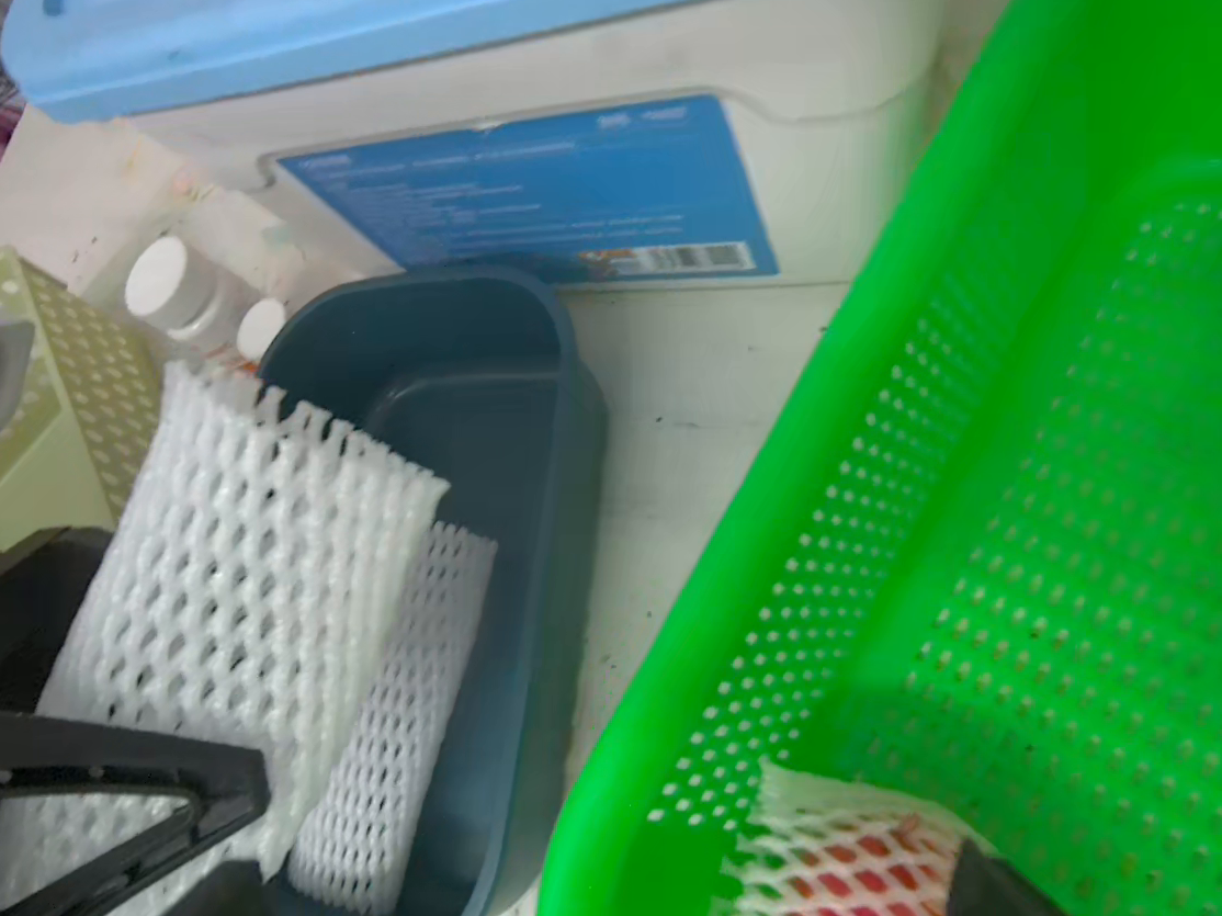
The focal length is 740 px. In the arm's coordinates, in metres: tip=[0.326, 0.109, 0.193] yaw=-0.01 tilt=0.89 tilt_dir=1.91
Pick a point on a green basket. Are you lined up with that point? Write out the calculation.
Green basket: pixel (1138, 574)
Going straight down, the gripper lands at: (790, 826)
Offset right in the image: about 0.104 m
Offset up in the image: about 0.068 m
Image right, in the arm's axes = (cos(yaw), sin(yaw)) = (cos(-0.01), sin(-0.01)) = (1.000, -0.010)
Image up, in the arm's axes = (-sin(yaw), cos(yaw)) = (0.010, 1.000)
Move = offset right * image right + offset up * image up = 0.104 * (1.000, -0.010) + 0.068 * (0.010, 1.000) = (0.105, 0.067) m
Goal = tip + move = (0.326, 0.109) + (0.105, 0.067) = (0.431, 0.176) m
Length of the move = sqrt(0.105^2 + 0.067^2) = 0.125 m
Lined up (within 0.02 m)? 0.125 >= 0.02, so no
